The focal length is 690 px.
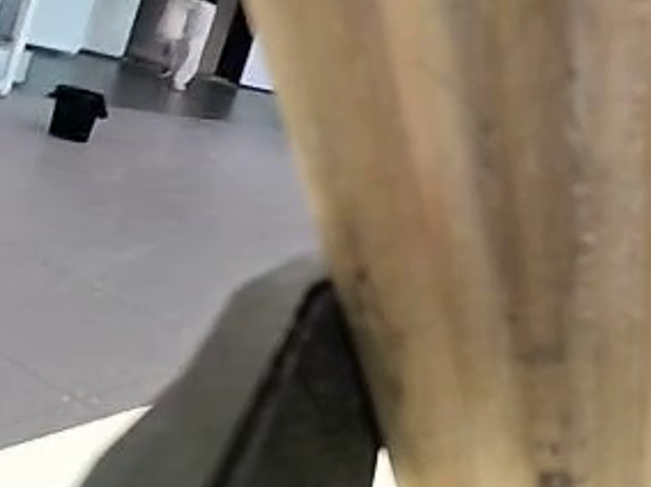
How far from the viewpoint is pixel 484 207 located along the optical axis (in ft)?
0.197

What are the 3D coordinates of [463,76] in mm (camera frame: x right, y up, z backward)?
(11, 14, -55)

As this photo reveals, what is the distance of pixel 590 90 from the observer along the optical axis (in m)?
0.053

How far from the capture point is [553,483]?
7.2cm

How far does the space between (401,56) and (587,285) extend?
0.026m

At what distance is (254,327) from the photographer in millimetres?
74

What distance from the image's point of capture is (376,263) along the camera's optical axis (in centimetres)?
6.8

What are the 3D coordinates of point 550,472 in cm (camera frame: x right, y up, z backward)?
(2.4, -2.5, -7.1)

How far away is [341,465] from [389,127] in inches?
1.44

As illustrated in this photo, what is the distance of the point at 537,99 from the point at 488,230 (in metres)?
0.013

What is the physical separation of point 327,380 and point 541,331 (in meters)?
0.023

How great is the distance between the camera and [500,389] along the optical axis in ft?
0.225

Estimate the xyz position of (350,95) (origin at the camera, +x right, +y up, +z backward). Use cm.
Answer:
(0.2, 1.3, -6.1)

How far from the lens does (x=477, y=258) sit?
6.3 cm

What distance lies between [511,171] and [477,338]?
0.060 ft

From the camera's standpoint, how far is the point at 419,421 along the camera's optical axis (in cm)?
7.7

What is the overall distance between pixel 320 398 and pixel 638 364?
3.2 centimetres

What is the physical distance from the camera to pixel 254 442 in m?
0.063
